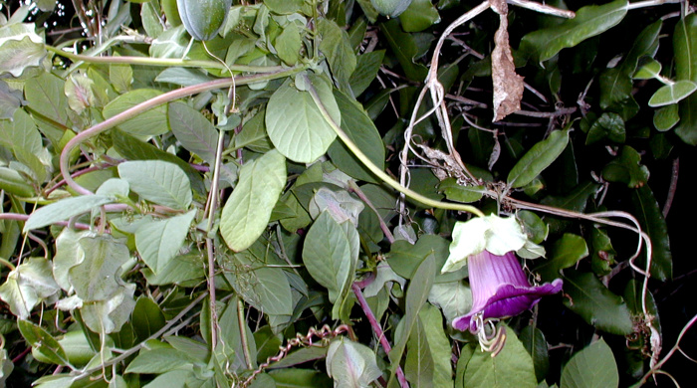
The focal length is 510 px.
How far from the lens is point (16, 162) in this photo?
49 centimetres

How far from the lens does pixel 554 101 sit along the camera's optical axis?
1.88 ft

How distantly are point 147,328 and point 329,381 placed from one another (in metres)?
0.19

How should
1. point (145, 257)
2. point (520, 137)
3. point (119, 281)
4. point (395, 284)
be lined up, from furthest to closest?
point (520, 137) → point (395, 284) → point (119, 281) → point (145, 257)

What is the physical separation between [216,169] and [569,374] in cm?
36

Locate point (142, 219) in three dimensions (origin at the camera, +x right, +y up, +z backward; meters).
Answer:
(-0.17, -0.02, -0.42)

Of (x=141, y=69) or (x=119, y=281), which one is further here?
(x=141, y=69)

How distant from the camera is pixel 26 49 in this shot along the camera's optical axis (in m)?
0.43

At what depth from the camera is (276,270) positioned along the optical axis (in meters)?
0.52

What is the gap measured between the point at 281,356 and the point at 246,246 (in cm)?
15

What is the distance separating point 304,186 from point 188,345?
0.19 metres

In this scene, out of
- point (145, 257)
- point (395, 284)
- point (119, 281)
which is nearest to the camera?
point (145, 257)

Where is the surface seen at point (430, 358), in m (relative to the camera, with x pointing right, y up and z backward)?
(0.07, -0.13, -0.41)

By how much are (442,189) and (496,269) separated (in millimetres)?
136

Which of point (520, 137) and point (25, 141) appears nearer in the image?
point (25, 141)

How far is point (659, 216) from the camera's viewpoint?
0.50 metres

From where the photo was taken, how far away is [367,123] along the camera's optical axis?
458mm

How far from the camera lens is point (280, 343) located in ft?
1.77

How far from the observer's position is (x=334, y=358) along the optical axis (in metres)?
0.42

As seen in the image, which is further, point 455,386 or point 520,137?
point 520,137

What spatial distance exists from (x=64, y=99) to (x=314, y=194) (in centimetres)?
27

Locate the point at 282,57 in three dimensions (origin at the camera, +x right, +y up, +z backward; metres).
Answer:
(-0.05, 0.11, -0.42)

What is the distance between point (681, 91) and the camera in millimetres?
397
